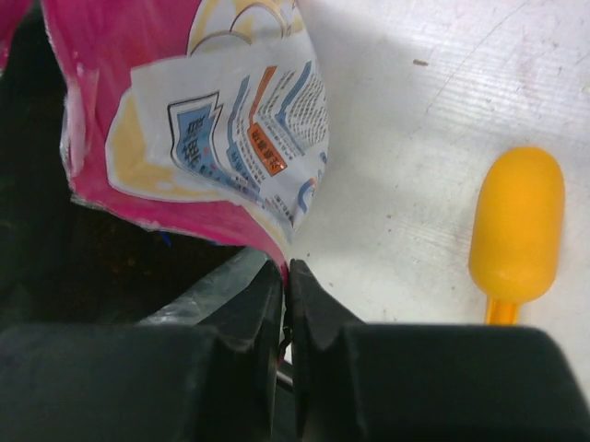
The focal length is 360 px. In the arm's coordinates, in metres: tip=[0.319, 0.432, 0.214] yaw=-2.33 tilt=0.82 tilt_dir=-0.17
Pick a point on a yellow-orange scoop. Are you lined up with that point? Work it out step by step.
Yellow-orange scoop: pixel (519, 214)
Where the gripper would land if lowered vertically: (407, 199)
Error right in the picture ~ 0.086 m
Error up in the picture ~ 0.001 m
Picture right, in the arm's axes = (cos(yaw), sin(yaw)) = (cos(-2.33), sin(-2.33)) = (-0.688, -0.725)
Picture up, in the arm's axes = (-sin(yaw), cos(yaw)) = (0.725, -0.688)
Move = error right * picture right + error up * picture up = 0.086 * (-0.688, -0.725) + 0.001 * (0.725, -0.688) = (-0.058, -0.063) m
New position = tip + move = (0.319, 0.432) + (-0.058, -0.063) = (0.261, 0.369) m
Distance to move = sqrt((-0.058)**2 + (-0.063)**2) = 0.086 m
Lined up (within 0.02 m)? 0.086 >= 0.02, so no
